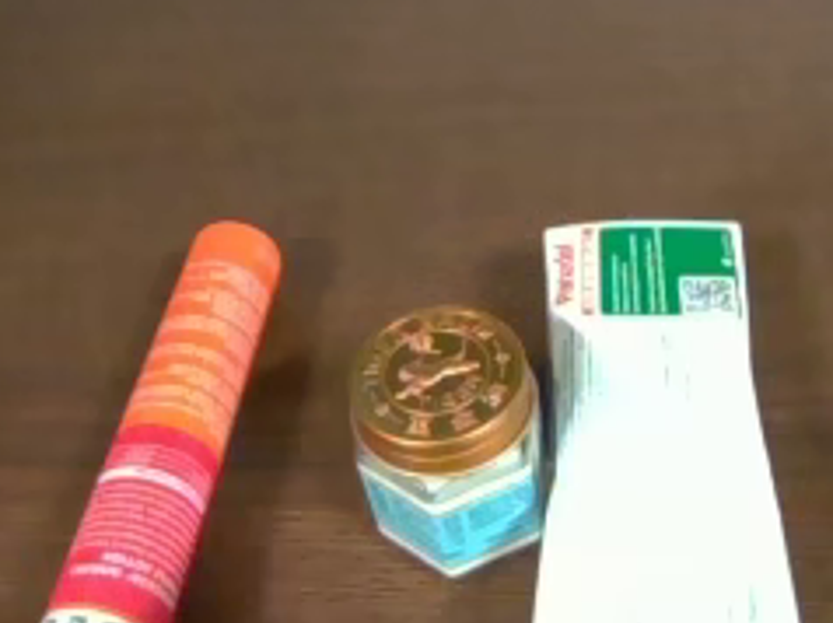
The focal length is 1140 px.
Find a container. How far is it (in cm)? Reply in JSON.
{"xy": [449, 435], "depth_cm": 23.4}
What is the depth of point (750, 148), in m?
0.358
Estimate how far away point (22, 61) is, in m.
0.478
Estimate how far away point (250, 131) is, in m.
0.410
